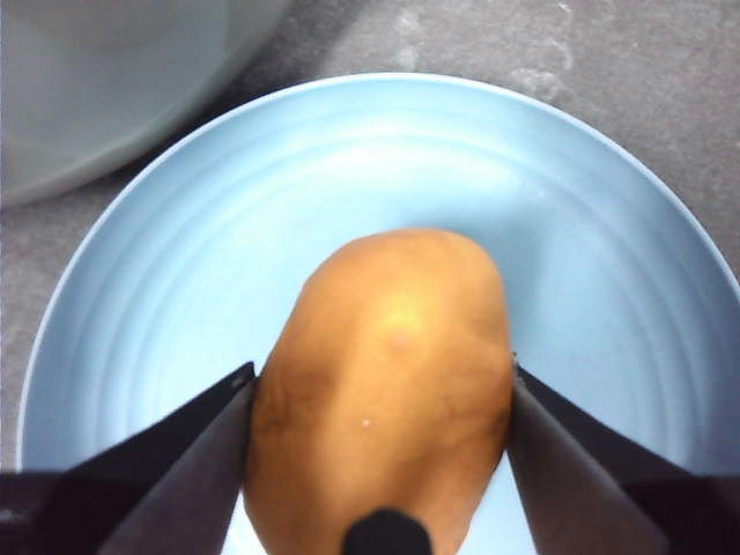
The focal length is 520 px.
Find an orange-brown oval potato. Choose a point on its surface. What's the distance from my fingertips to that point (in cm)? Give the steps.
Where the fingertips would meet: pixel (379, 376), depth ≈ 13.4 cm
Orange-brown oval potato: pixel (384, 396), depth ≈ 9.6 cm
Ahead = object depth - fingertip depth = 9.6 - 13.4 = -3.8 cm
Right of the fingertips ≈ 0.1 cm
Down from the fingertips ≈ -0.4 cm
Distance = √(ahead² + right² + down²) = √((-3.8)² + 0.1² + (-0.4)²) = 3.8 cm
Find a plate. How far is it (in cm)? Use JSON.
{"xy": [178, 288], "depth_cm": 16.9}
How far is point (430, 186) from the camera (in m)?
0.170
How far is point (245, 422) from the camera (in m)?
0.117
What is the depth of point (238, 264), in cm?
17.0
